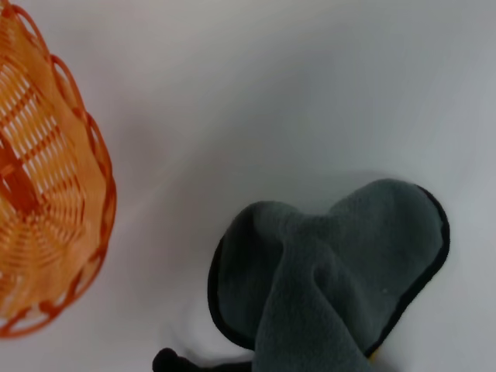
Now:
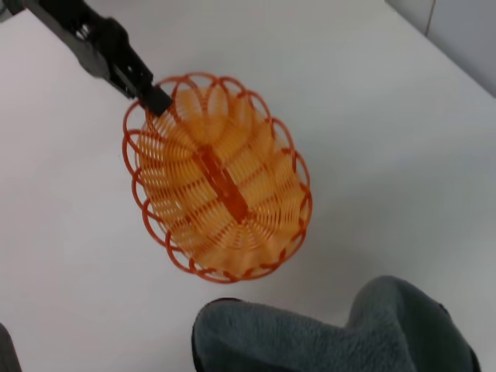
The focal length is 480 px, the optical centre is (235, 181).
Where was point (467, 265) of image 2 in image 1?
[409, 91]
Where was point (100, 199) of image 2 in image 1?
out of view
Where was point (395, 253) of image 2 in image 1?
[317, 97]
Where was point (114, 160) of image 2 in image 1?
out of view
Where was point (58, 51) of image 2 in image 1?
out of view
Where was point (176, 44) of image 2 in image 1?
out of view
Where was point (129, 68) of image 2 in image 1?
out of view
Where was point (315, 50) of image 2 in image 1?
out of view
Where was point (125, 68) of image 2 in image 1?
out of view
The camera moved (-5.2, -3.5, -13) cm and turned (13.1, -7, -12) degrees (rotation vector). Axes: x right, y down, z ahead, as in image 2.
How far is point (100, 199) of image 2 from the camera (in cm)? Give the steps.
In image 1: out of view, so can't triangulate
Depth by eye ≈ 52.7 cm
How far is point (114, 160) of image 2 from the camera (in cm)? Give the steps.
In image 1: out of view, so can't triangulate
Depth by eye ≈ 53.7 cm
